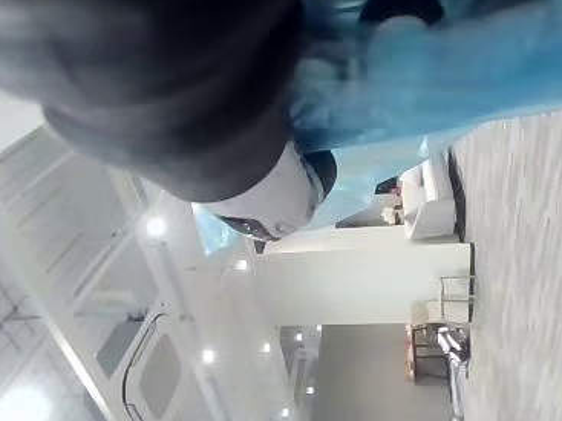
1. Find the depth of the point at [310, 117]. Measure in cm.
17.8 centimetres
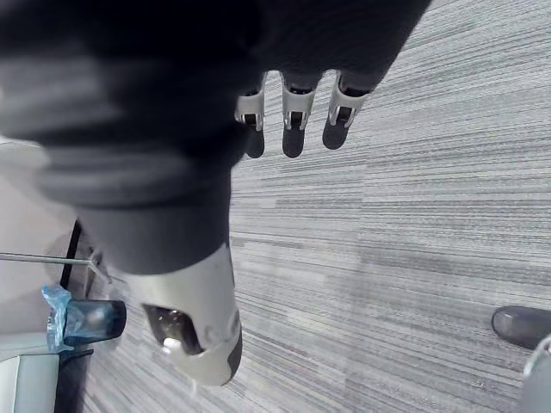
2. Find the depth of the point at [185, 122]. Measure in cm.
5.0 centimetres
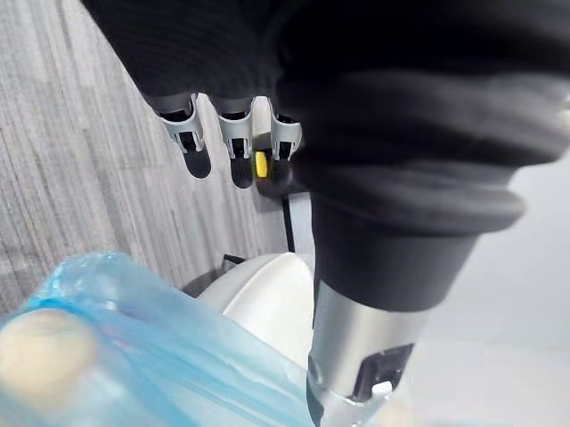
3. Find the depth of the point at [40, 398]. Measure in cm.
16.8 centimetres
